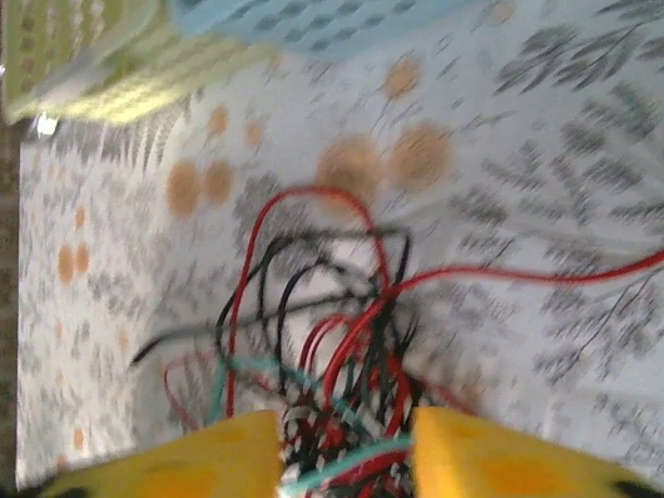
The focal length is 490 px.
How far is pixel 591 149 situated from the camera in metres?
0.165

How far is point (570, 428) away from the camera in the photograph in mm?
168

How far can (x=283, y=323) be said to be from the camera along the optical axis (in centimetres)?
26.7

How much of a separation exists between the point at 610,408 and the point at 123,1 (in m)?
0.428

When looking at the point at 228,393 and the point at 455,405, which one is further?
the point at 228,393

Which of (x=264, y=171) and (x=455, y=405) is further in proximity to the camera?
(x=264, y=171)

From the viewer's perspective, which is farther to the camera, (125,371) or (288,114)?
(125,371)

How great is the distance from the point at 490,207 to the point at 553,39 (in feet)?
0.211

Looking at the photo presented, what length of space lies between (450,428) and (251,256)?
0.218 m

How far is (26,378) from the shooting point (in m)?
0.546

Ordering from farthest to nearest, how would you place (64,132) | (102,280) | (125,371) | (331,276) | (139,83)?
(64,132), (102,280), (125,371), (139,83), (331,276)

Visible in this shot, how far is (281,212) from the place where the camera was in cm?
27.0

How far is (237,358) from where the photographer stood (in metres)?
0.294

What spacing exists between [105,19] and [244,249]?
9.28 inches

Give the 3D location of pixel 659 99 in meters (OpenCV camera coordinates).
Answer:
(0.104, -0.047, 0.152)

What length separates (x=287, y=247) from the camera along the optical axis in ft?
0.873

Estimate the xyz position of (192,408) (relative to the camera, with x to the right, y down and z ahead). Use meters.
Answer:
(-0.093, 0.105, 0.325)

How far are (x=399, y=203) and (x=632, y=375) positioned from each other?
4.35 inches

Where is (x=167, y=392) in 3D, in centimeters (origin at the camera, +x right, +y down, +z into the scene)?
(-11.7, 10.1, 34.8)

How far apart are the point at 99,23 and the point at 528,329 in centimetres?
38.0

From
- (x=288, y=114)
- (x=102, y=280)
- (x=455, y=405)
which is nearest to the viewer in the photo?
(x=455, y=405)

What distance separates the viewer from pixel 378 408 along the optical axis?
7.97 inches

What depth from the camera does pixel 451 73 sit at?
0.201 m
